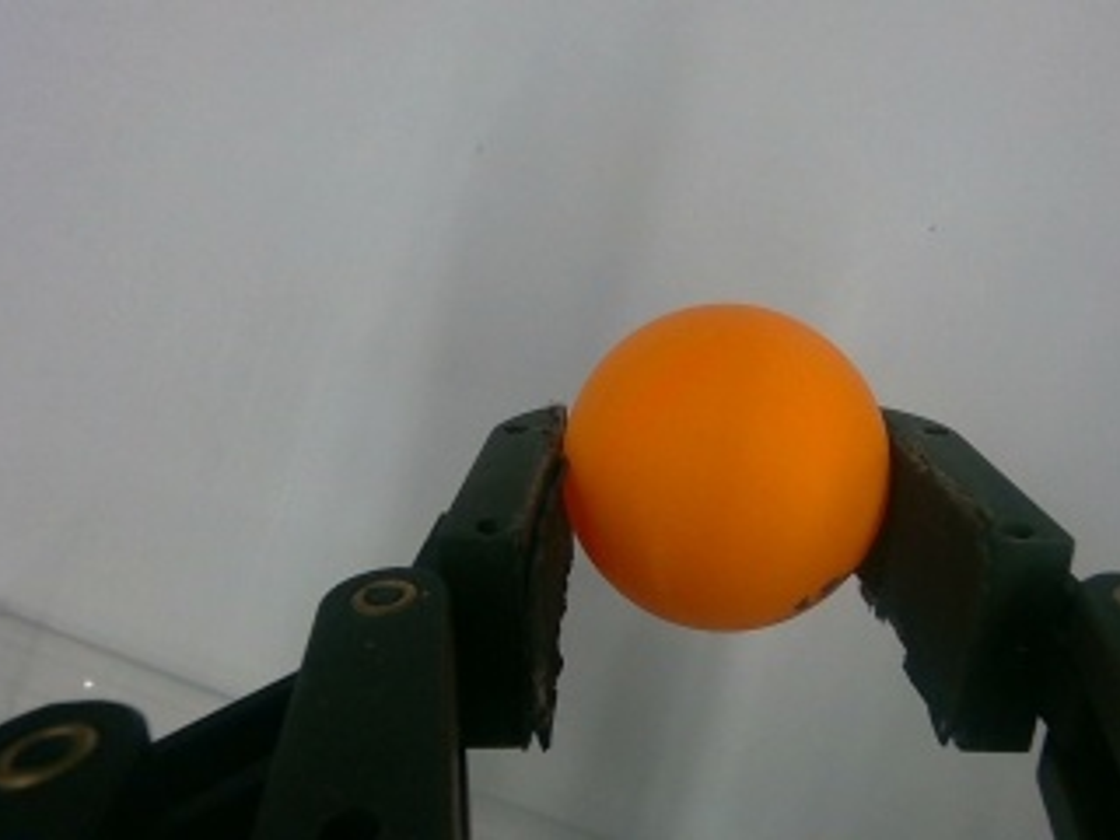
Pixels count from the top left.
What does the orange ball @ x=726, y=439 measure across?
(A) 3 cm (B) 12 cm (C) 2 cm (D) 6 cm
(A)
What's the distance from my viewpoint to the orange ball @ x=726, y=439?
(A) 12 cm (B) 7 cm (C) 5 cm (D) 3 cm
(B)
